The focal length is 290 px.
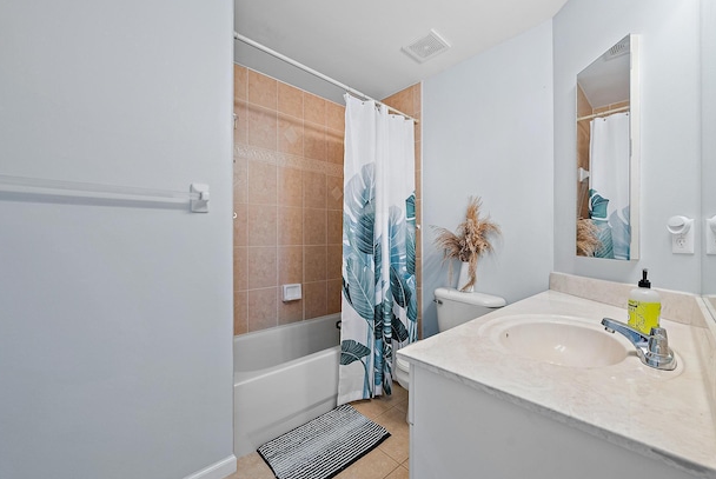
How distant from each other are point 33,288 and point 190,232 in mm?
455

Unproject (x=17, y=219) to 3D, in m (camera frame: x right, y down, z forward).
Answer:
(-1.02, -0.06, 0.88)

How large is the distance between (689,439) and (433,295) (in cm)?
171

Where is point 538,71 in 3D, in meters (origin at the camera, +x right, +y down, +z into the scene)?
(1.03, -0.95, 1.64)

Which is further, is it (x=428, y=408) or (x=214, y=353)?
(x=214, y=353)

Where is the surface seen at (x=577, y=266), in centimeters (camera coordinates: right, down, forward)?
(108, 13, 141)

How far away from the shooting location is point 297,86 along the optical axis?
224cm

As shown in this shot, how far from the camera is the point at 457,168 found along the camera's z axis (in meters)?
2.02

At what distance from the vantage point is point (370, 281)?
182cm

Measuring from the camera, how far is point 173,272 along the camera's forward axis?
1129mm

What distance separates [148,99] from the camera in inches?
42.2

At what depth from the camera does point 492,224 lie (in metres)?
1.81

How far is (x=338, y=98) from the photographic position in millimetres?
2414

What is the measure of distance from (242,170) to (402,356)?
173 cm

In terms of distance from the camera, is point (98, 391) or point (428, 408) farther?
point (98, 391)

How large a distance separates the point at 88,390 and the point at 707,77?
218 cm

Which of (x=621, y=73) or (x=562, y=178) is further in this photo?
(x=562, y=178)

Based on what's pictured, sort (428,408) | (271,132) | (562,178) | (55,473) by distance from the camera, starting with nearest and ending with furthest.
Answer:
(428,408)
(55,473)
(562,178)
(271,132)

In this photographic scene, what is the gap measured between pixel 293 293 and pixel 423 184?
131 centimetres

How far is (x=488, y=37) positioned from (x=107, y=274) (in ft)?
7.34

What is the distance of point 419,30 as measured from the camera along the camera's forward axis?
1.67 m

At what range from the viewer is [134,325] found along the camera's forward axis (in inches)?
41.4

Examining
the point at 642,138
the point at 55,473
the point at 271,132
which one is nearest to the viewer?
the point at 55,473
